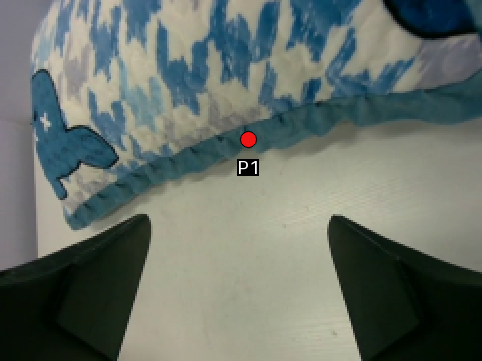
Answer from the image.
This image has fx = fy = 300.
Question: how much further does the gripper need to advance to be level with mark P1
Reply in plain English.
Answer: It's 0.177 m.

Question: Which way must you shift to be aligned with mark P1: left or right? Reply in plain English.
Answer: Looks like right.

